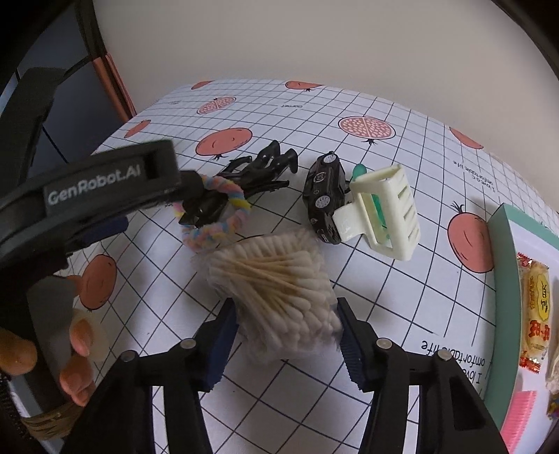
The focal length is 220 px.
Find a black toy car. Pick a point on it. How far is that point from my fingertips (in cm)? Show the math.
Where the fingertips would meet: pixel (284, 305), depth ≈ 12.9 cm
Black toy car: pixel (325, 185), depth ≈ 13.1 cm
Forward = object depth − fingertip depth = 13.1 − 12.9 = 0.2 cm
Right of the fingertips ≈ 2.6 cm
Down from the fingertips ≈ -7.5 cm
Straight-line distance = √(forward² + right² + down²) = √(0.2² + 2.6² + (-7.5)²) = 7.9 cm
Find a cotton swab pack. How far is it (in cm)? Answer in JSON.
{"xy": [276, 279], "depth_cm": 11.2}
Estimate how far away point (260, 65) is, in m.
0.333
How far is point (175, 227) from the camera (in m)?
0.170
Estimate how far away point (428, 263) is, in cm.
13.0
